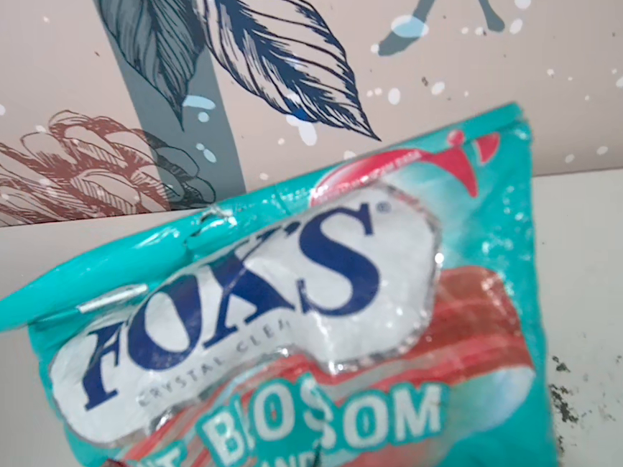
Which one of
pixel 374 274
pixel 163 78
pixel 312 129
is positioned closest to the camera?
pixel 374 274

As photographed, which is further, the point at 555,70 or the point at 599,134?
the point at 599,134

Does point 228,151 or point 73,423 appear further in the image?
point 228,151

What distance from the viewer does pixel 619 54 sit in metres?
0.42

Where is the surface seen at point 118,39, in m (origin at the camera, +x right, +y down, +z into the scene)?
(-0.165, -0.155, 0.403)

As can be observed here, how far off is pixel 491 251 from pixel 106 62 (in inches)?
16.50

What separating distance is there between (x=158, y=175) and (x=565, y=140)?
0.41 m

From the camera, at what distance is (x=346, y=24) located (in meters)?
0.40

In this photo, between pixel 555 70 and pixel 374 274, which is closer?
pixel 374 274

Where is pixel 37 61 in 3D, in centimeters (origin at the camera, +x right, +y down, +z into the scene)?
(-24.3, -14.2, 41.3)

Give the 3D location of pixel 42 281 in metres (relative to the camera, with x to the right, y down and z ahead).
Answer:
(-0.059, 0.010, 0.102)

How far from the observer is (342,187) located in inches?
3.58

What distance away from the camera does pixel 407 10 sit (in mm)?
395

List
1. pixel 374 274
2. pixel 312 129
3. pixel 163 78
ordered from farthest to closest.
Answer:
pixel 312 129
pixel 163 78
pixel 374 274

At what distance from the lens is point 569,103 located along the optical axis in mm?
455

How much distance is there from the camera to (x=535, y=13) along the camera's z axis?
1.308ft

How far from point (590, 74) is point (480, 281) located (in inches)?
16.98

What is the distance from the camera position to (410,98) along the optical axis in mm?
449

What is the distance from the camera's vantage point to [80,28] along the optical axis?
1.298ft

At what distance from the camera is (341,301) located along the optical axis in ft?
0.27

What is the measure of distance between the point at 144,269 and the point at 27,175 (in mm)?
480

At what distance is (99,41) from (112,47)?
1.1 cm

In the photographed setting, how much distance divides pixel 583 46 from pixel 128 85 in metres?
0.39
